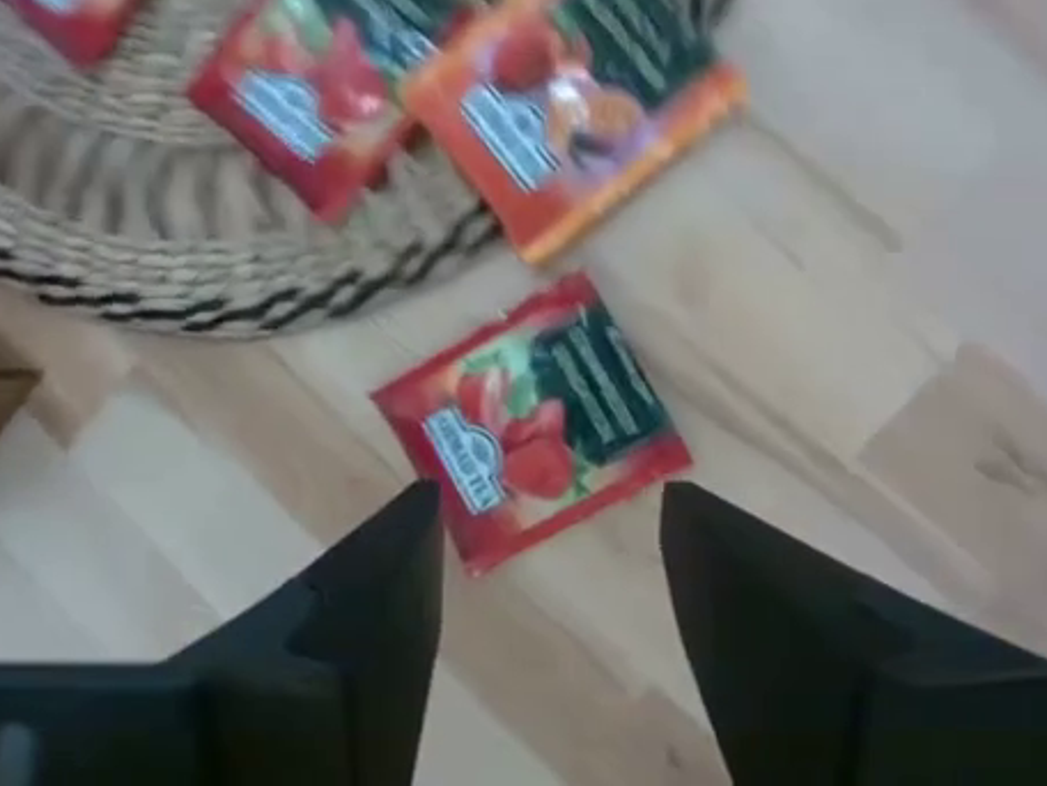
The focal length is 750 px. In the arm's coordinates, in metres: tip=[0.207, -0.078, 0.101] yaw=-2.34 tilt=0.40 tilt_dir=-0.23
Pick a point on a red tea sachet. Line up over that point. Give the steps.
Red tea sachet: at (529, 417)
Going straight down, the gripper lands at: (600, 435)
Error right in the picture: about -0.020 m
Error up in the picture: about 0.005 m
Picture right, in the arm's axes = (cos(yaw), sin(yaw)) = (cos(-2.34), sin(-2.34)) = (-0.696, -0.718)
Picture up, in the arm's axes = (-sin(yaw), cos(yaw)) = (0.718, -0.696)
Move = error right * picture right + error up * picture up = -0.020 * (-0.696, -0.718) + 0.005 * (0.718, -0.696) = (0.018, 0.011) m
Goal = tip + move = (0.207, -0.078) + (0.018, 0.011) = (0.225, -0.067) m
Length of the move = sqrt(0.018^2 + 0.011^2) = 0.021 m
Already lined up (within 0.02 m)? 0.021 >= 0.02, so no
